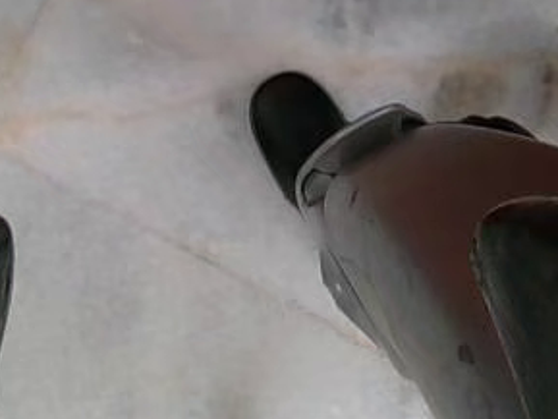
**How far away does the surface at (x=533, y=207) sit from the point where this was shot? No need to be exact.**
About 10 cm

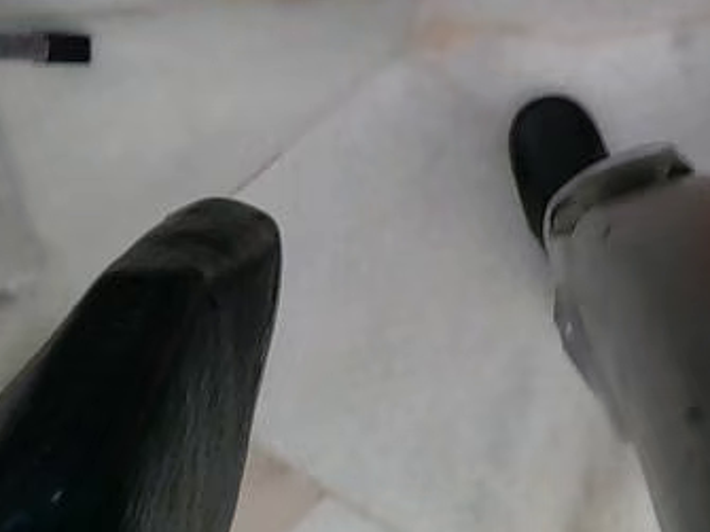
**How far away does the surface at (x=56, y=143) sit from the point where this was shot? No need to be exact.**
About 66 cm

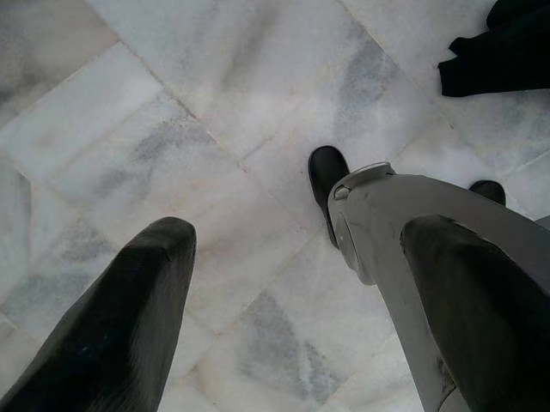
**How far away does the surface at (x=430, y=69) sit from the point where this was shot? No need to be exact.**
About 59 cm

